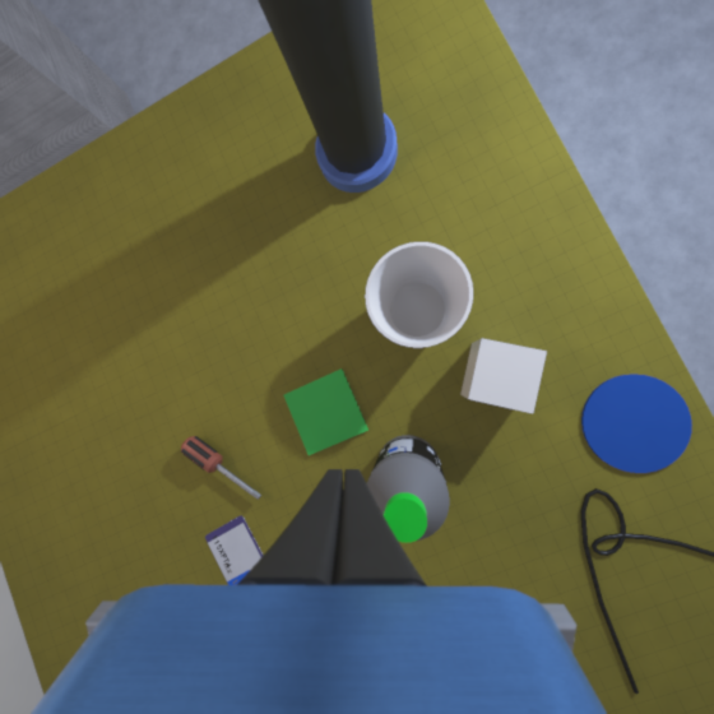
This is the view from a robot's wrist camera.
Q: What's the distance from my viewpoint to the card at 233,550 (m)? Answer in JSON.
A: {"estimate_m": 0.417}
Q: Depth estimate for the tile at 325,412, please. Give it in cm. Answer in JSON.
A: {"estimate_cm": 40.3}
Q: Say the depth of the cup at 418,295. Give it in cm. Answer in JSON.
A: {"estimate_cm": 39.2}
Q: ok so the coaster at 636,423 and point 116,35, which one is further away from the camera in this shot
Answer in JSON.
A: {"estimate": "point 116,35"}
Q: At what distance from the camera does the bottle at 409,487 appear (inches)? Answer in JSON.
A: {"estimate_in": 10.6}
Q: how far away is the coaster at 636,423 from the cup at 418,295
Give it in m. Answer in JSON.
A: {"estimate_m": 0.249}
